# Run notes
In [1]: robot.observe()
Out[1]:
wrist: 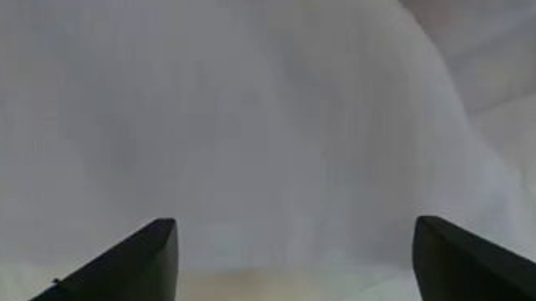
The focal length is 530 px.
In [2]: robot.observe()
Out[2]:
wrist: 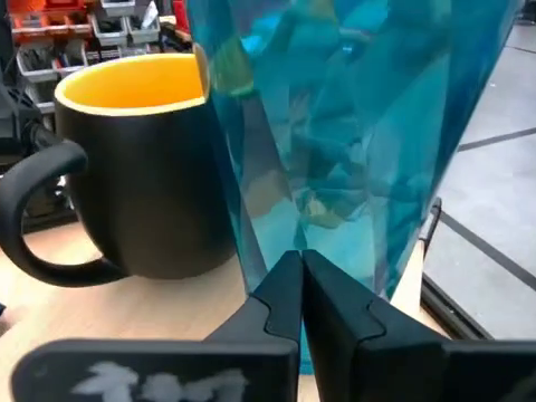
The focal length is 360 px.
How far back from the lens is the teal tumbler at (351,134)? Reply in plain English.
The distance between the lens and the teal tumbler at (351,134) is 95 mm.
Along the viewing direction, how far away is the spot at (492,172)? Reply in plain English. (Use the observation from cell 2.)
The distance between the camera and the spot at (492,172) comes out to 2082 mm.
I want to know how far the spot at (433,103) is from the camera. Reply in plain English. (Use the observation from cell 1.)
The distance between the camera and the spot at (433,103) comes out to 134 mm.
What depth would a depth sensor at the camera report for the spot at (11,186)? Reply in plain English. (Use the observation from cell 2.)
The spot at (11,186) has a depth from the camera of 137 mm.
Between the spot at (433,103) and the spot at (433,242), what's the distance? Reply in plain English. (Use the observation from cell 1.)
As the crow flies, the spot at (433,103) to the spot at (433,242) is 48 mm.
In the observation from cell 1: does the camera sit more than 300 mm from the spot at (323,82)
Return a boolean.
False
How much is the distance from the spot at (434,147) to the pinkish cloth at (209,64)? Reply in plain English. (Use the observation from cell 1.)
The spot at (434,147) and the pinkish cloth at (209,64) are 61 mm apart.
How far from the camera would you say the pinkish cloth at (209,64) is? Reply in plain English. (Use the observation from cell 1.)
From the lens, the pinkish cloth at (209,64) is about 133 mm away.
